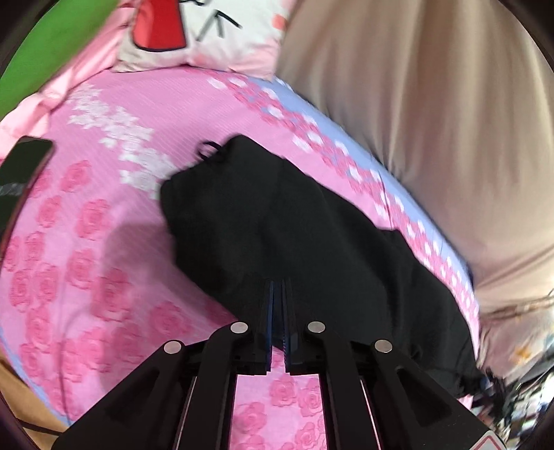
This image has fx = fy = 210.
Prompt: Length of the straight line joining the spot at pixel 410,186 and the beige curtain near 432,121?
Response: 213 millimetres

Prompt: is the spot at pixel 264,127 further away than 710 millimetres from cam
Write 1 for yes and 0 for no.
Response: 0

Prompt: how about the beige curtain near 432,121, is it farther than 200 millimetres from the camera
Write 1 for yes and 0 for no.
Response: 1

